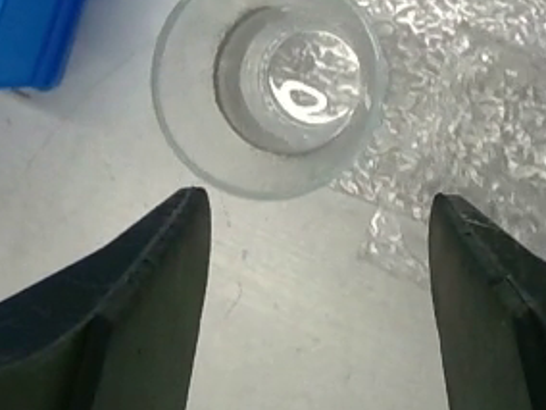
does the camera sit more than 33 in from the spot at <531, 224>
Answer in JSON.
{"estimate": false}
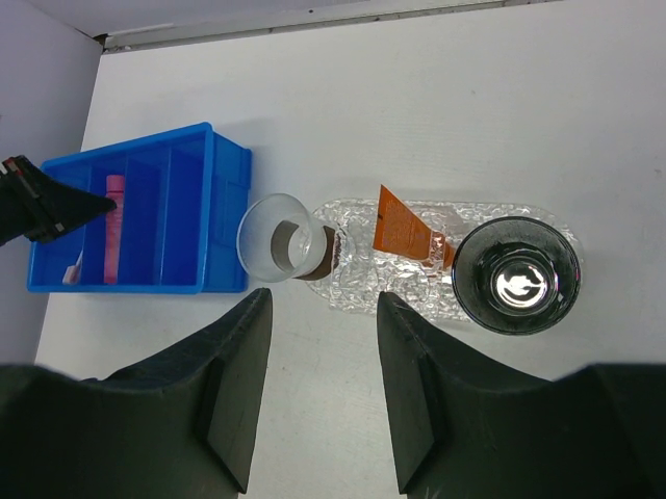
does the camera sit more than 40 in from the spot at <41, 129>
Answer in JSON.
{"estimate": false}
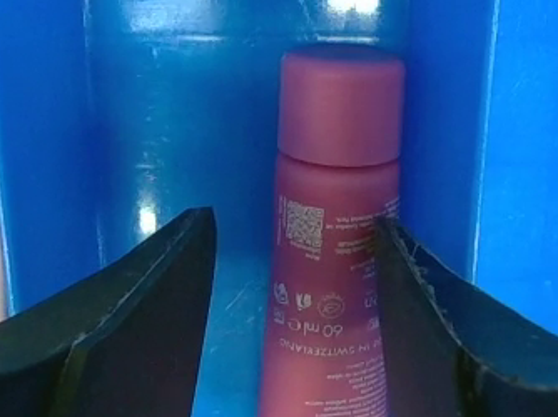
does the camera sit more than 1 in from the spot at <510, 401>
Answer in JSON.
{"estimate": true}
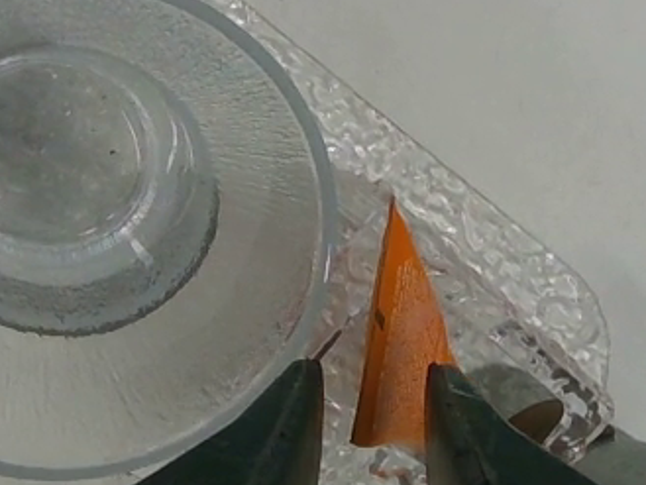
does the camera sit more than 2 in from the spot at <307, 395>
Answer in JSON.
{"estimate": true}
